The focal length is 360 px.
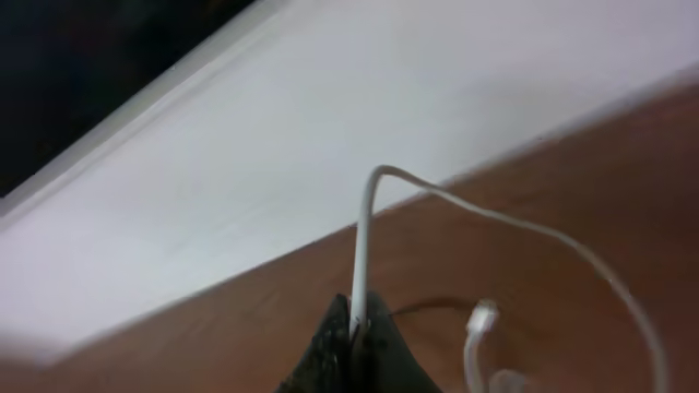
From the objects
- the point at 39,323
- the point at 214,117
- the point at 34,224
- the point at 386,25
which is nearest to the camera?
the point at 386,25

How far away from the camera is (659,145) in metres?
0.455

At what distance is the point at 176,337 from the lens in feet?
2.448

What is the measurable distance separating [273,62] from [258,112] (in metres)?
0.074

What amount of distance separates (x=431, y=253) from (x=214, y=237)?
1.274 ft

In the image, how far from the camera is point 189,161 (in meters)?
0.525

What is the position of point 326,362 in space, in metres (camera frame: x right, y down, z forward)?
(-0.004, 0.030, 0.063)

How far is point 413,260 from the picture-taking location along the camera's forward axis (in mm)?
553

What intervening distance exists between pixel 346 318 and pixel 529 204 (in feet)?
1.632

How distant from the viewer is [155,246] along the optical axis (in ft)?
2.140

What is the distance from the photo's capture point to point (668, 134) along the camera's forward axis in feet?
1.497

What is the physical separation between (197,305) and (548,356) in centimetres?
67.1

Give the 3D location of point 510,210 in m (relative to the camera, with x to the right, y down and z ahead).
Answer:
(0.239, 0.022, 0.514)

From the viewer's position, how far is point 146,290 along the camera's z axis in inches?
29.73

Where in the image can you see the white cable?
[360, 240]

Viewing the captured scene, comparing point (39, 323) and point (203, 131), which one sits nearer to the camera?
point (203, 131)

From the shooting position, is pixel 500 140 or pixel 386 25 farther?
pixel 500 140

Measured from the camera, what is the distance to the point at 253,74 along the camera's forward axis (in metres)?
0.444
